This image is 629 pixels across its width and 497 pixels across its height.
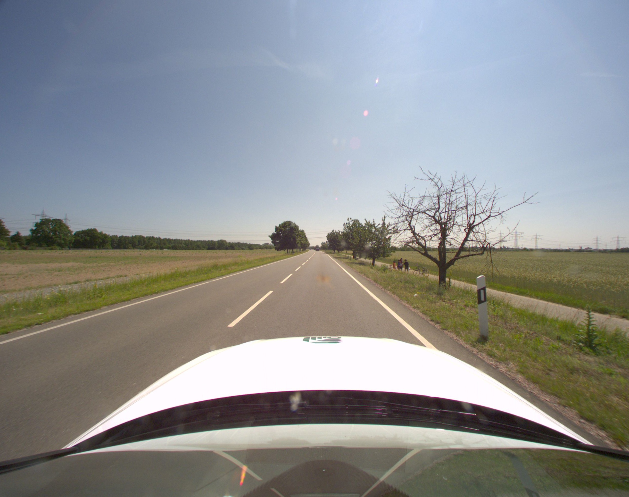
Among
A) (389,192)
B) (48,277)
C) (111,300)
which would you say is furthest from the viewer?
(48,277)

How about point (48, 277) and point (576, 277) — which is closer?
point (576, 277)

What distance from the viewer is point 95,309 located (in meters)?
6.11

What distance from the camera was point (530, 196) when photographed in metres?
8.96

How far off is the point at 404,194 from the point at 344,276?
17.0 ft

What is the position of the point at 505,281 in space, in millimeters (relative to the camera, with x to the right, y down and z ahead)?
(12757, 2288, 16061)

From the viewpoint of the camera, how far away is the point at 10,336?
4233 millimetres

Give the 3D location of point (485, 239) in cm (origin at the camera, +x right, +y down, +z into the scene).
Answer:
(736, -35, 1041)

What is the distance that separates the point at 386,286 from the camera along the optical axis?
9241 millimetres

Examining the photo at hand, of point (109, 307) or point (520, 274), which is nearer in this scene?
point (109, 307)

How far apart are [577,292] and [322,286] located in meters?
13.1

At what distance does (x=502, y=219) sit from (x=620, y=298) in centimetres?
636

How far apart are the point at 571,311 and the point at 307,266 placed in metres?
15.6

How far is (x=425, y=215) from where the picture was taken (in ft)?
33.4

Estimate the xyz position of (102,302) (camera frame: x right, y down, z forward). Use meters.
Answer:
(-6.22, 1.58, 6.77)

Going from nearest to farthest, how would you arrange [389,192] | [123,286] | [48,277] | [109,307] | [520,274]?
[109,307] → [123,286] → [389,192] → [520,274] → [48,277]

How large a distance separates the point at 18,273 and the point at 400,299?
113 feet

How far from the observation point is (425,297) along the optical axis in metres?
7.28

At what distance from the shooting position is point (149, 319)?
17.2 ft

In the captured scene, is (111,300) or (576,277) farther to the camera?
(576,277)

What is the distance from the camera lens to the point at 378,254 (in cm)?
2436

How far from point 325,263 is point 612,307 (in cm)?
1798

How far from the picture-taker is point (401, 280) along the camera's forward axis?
35.6 ft
